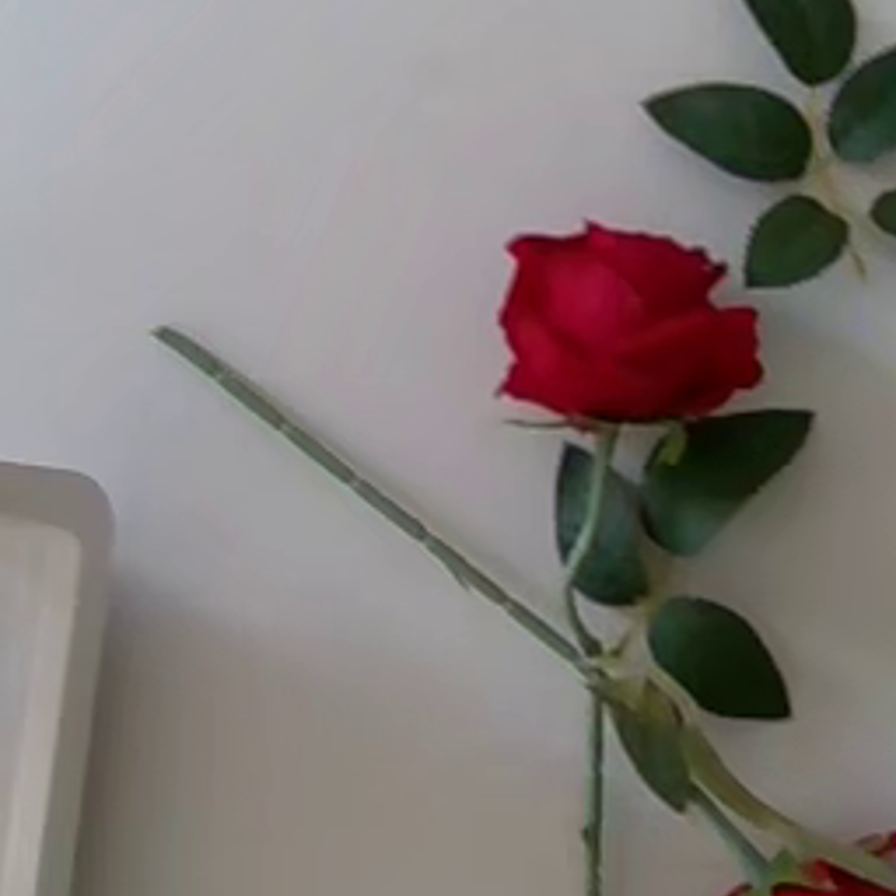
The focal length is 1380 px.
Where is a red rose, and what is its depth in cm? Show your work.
Position in the image: (600, 323)
Opposite edges: (502, 323), (754, 323)
Size in the image = 754 - 502 = 252 px
Physical size ≈ 7.7 cm
Distance = focal length × physical size / size in the image = 1380 × 7.7 / 252 = 42.2 cm
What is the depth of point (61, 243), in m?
0.511
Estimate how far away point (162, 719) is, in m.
0.491
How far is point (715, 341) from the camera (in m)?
0.414
